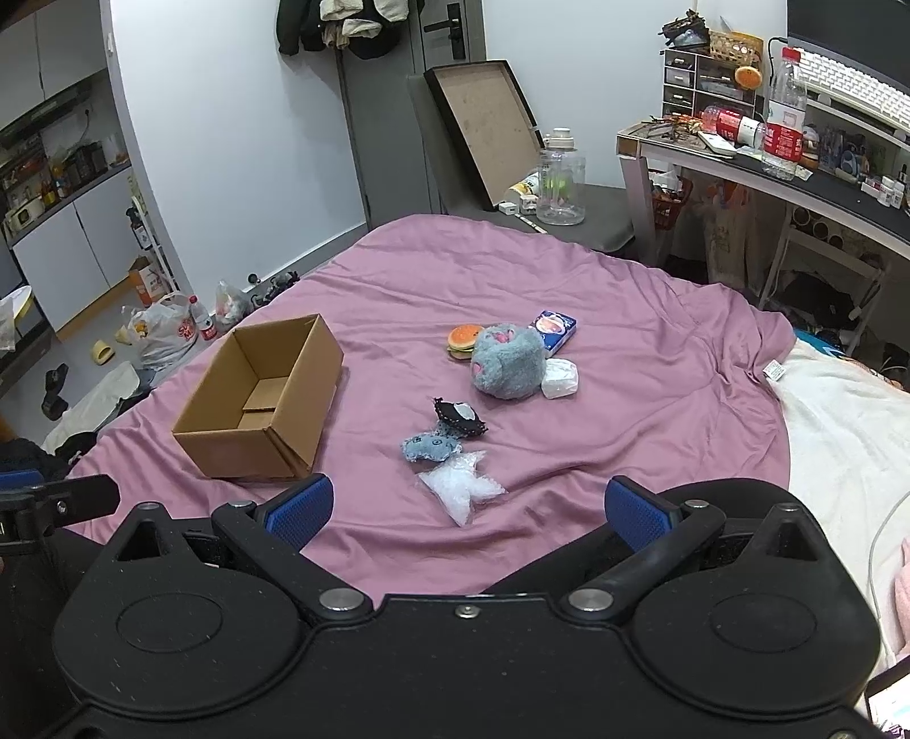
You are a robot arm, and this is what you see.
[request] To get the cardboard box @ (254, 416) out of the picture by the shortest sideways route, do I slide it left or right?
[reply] left
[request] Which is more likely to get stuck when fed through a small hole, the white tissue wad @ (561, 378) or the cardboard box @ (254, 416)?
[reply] the cardboard box
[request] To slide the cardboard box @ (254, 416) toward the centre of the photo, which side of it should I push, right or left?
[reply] left
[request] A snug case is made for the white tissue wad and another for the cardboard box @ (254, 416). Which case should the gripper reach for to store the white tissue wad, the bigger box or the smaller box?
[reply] the smaller box
